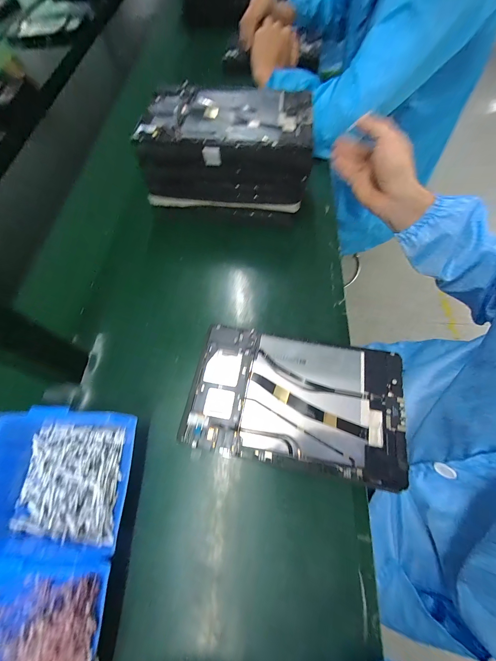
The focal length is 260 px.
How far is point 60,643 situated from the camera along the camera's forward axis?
0.20m

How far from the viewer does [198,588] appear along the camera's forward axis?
249 mm

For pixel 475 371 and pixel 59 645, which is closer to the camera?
pixel 59 645

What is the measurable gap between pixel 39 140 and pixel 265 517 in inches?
50.05

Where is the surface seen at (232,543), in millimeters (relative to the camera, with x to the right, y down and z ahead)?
(-16, 220, 263)

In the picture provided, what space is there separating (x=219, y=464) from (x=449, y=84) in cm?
84.2

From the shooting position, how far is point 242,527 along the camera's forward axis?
0.883ft

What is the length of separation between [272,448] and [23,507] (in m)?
0.27

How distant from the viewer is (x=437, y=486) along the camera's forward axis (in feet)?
0.93

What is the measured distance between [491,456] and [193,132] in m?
0.50

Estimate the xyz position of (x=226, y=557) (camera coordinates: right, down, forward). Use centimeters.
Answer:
(-2.2, 23.1, 25.8)

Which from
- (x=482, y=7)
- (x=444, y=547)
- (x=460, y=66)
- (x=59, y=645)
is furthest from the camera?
(x=460, y=66)

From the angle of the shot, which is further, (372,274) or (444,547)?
(372,274)

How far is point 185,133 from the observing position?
14.21 inches

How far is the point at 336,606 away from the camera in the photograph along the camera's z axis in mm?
240

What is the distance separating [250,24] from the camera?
2.082 ft

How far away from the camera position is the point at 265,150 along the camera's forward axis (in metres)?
0.34

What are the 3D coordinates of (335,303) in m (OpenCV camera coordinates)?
(0.130, -0.040, 0.386)

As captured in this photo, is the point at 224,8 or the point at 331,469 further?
the point at 224,8

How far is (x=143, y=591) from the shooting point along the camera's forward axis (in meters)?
0.25

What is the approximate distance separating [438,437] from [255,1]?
93.3 centimetres

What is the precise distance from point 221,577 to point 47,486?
20.9 centimetres

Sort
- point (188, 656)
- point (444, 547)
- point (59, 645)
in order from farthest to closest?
point (444, 547) > point (188, 656) > point (59, 645)
